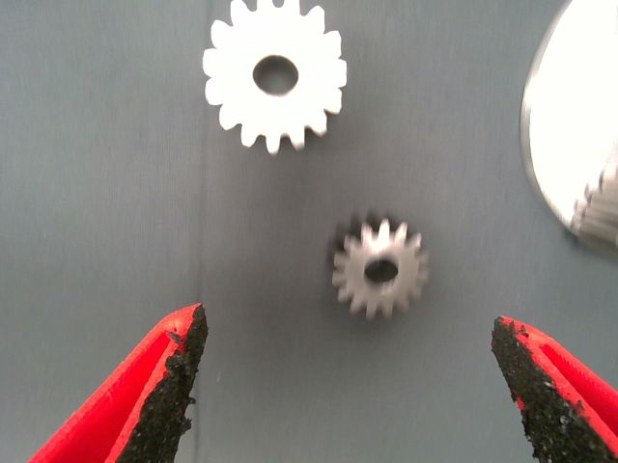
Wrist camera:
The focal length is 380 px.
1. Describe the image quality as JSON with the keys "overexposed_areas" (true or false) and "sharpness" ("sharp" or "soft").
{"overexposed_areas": true, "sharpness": "soft"}
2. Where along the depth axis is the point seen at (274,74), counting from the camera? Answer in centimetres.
around 15.4 centimetres
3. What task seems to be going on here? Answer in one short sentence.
The open gripper seems to be getting ready to pick up a gear.
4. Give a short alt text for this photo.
Gears on a grey surface below red gripper fingers
